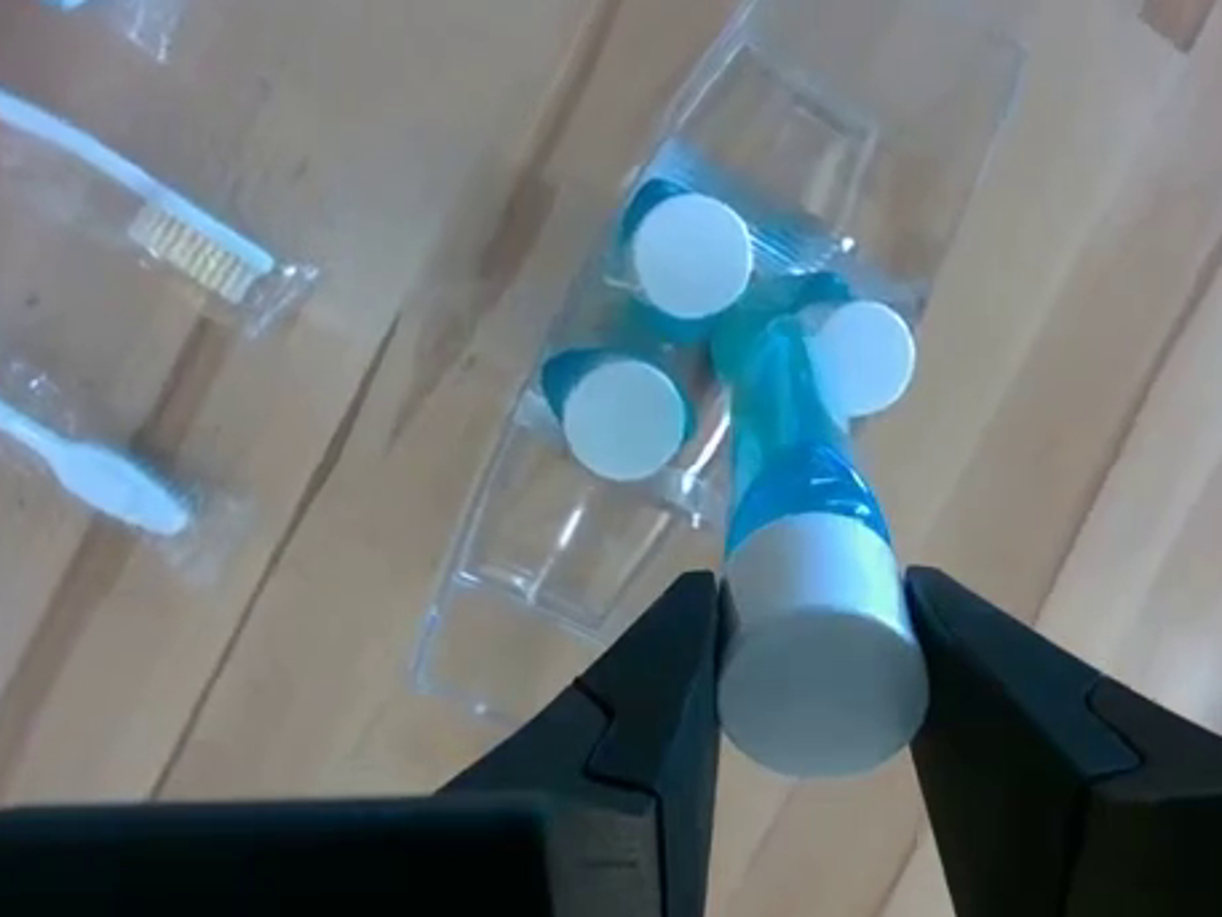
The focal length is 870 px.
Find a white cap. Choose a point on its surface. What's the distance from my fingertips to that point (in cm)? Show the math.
Where the fingertips would meet: pixel (825, 616), depth ≈ 10.9 cm
White cap: pixel (819, 688), depth ≈ 8.8 cm
Forward = object depth - fingertip depth = 8.8 - 10.9 = -2.1 cm
Right of the fingertips ≈ -0.3 cm
Down from the fingertips ≈ 0.4 cm
Distance = √(forward² + right² + down²) = √((-2.1)² + (-0.3)² + 0.4²) = 2.2 cm
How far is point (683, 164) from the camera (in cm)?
24.8
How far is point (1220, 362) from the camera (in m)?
0.302
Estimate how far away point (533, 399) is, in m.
0.249
